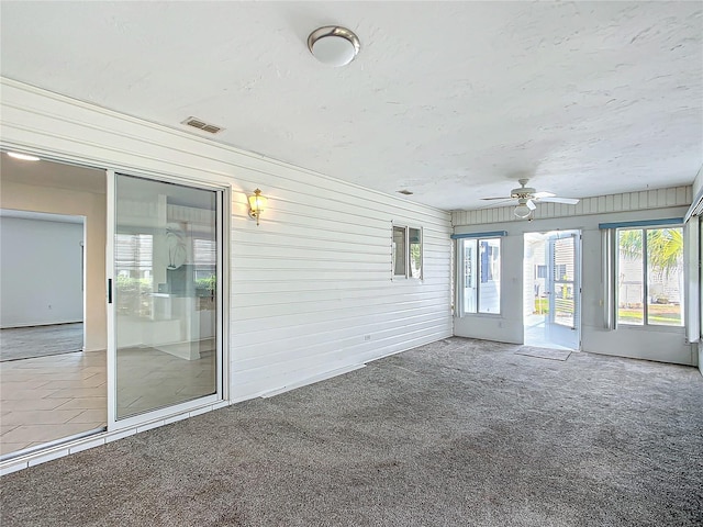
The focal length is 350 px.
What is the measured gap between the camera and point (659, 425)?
131 inches

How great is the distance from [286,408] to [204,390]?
89 centimetres

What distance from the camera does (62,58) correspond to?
2.27 m

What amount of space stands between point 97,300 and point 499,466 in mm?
6576

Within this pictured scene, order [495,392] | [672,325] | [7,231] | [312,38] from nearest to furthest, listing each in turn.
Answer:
1. [312,38]
2. [495,392]
3. [672,325]
4. [7,231]

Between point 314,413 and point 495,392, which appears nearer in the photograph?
point 314,413

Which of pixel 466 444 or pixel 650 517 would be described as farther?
pixel 466 444

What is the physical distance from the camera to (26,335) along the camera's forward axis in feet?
24.2

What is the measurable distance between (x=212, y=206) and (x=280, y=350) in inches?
73.1

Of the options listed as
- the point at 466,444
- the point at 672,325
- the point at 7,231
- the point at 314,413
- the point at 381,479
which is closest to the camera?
the point at 381,479

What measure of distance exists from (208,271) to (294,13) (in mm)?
2663

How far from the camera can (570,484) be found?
240cm

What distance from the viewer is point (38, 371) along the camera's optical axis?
189 inches

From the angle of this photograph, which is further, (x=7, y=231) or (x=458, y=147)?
(x=7, y=231)

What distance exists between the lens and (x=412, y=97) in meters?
2.74

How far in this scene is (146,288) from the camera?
3.34m

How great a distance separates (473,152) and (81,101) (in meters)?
3.71

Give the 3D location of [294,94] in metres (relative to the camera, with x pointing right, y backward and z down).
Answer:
(-0.43, -2.72, -1.29)

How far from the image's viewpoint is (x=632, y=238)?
19.9 ft

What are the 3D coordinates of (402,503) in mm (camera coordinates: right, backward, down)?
(316, -2189, 1483)

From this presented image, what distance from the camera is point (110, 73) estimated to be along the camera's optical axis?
2434 millimetres

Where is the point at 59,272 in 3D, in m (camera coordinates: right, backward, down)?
(-7.41, -9.00, 0.24)

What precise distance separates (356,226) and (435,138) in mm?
2155
